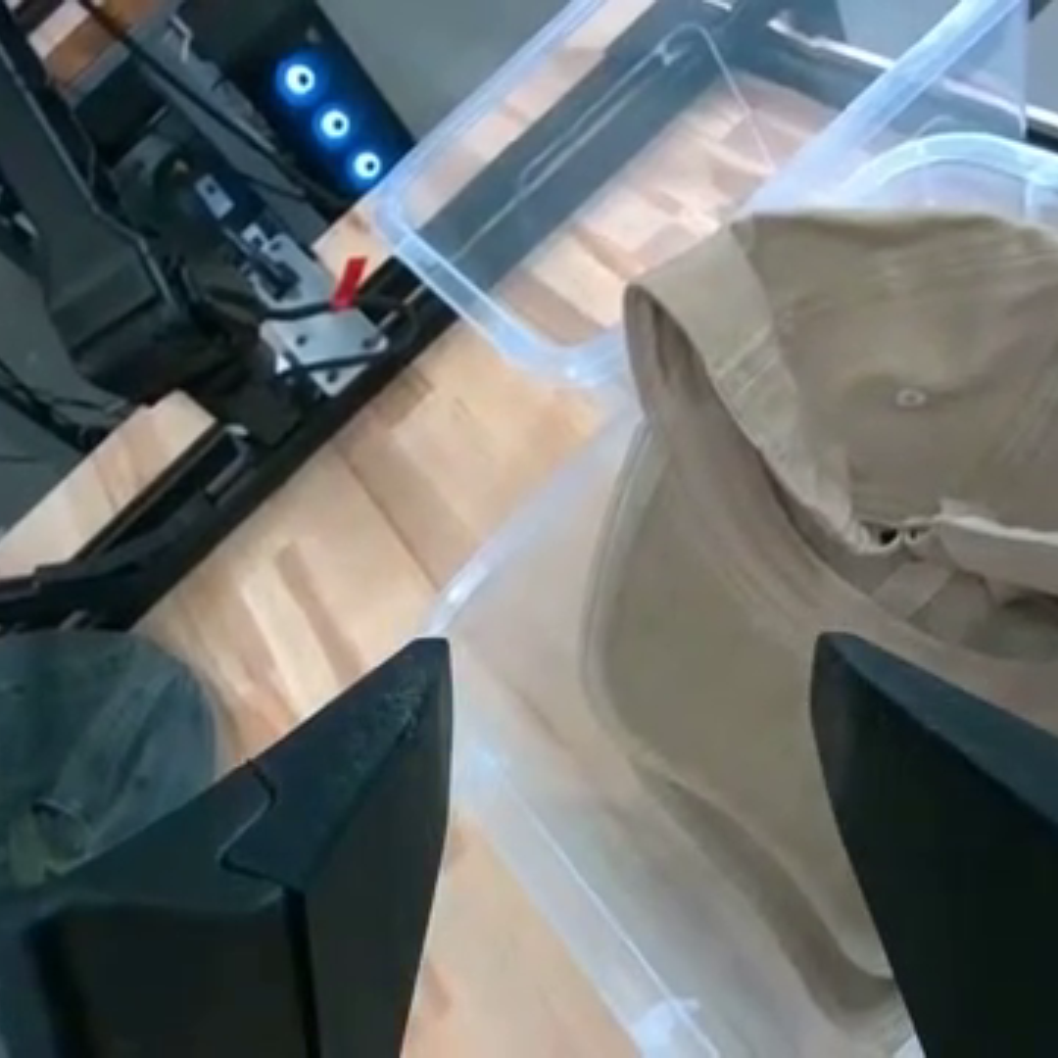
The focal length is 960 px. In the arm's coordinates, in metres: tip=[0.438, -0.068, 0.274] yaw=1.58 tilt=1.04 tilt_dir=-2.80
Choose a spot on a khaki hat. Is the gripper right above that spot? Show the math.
Khaki hat: at (997, 459)
Going straight down, the gripper lands at: (1009, 998)
Offset right in the picture ≈ 0.044 m
Offset up in the picture ≈ 0.138 m
Picture right, in the arm's axes = (cos(yaw), sin(yaw)) = (cos(1.58), sin(1.58)) = (-0.009, 1.000)
Picture up, in the arm's axes = (-sin(yaw), cos(yaw)) = (-1.000, -0.009)
Move = offset right · picture right + offset up · picture up = 0.044 · (-0.009, 1.000) + 0.138 · (-1.000, -0.009) = (-0.138, 0.043) m
Goal = tip + move = (0.438, -0.068) + (-0.138, 0.043) = (0.300, -0.025) m
Length of the move = √((-0.138)² + 0.043²) = 0.145 m
Lined up (within 0.02 m)? 0.145 ≥ 0.02, so no
